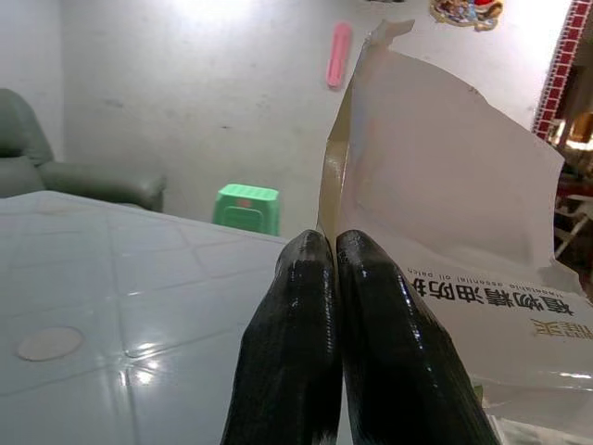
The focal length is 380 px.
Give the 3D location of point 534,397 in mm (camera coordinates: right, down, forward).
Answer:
(71, 53, 112)

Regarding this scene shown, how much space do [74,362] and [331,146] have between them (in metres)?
0.304

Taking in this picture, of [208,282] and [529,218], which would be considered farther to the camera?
[208,282]

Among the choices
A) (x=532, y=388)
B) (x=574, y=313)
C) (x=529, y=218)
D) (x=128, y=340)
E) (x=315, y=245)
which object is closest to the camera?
(x=315, y=245)

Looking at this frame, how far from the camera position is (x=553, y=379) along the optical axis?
0.114 metres

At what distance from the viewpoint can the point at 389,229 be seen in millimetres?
133

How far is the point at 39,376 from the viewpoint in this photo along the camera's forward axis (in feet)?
0.939

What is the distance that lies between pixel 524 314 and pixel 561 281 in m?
0.047

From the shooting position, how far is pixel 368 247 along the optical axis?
0.084 meters

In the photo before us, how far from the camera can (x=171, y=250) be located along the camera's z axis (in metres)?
0.570

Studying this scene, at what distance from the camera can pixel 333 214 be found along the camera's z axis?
9.8cm

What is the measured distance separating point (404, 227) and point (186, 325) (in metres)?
0.302

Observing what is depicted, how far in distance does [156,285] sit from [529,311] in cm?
41.5

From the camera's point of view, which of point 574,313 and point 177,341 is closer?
point 574,313

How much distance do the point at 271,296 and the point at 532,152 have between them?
17.2cm

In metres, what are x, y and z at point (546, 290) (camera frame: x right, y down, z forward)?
(0.098, 0.027, 0.146)

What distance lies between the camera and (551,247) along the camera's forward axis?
18.0 centimetres

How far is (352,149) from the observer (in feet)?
0.382

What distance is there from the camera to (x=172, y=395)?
0.939 feet

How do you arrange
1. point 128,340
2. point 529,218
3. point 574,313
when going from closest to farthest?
point 574,313
point 529,218
point 128,340

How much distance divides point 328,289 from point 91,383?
0.293 metres

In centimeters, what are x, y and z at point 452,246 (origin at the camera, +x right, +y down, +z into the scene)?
(6.4, 1.0, 15.2)
